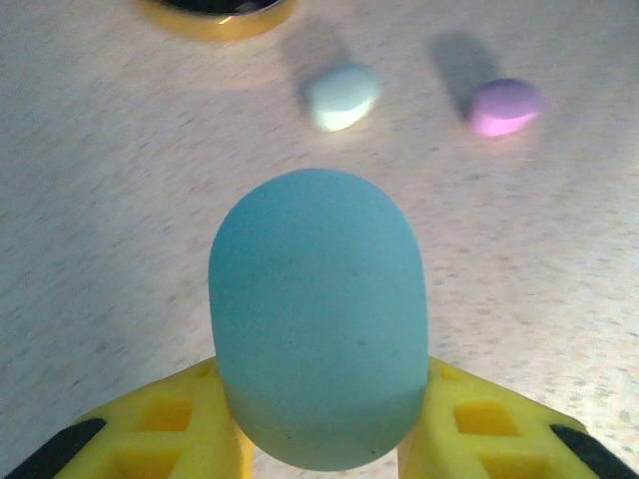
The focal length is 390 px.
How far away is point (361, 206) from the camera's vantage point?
0.069m

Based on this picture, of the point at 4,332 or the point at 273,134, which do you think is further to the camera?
the point at 273,134

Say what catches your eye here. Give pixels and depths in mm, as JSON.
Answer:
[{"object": "light blue case", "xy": [318, 309], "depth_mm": 67}]

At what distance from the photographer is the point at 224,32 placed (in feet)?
1.057

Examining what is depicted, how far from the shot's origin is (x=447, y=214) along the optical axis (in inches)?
10.88

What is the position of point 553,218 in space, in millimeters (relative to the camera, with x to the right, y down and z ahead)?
(173, -15, 285)

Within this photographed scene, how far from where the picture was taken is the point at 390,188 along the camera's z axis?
28.1cm

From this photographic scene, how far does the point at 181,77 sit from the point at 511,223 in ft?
0.903

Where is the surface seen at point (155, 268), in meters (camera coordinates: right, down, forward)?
(-0.099, 0.018, 0.234)

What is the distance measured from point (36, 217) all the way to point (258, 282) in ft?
0.789

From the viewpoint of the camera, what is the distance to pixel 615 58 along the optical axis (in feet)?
1.254

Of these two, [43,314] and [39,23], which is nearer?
[43,314]

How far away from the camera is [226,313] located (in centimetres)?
6.9

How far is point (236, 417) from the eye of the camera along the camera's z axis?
72 mm

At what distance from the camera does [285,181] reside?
0.071m

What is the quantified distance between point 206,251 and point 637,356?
280mm

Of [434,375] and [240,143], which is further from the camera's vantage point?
[240,143]

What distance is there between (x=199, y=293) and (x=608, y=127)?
365 millimetres
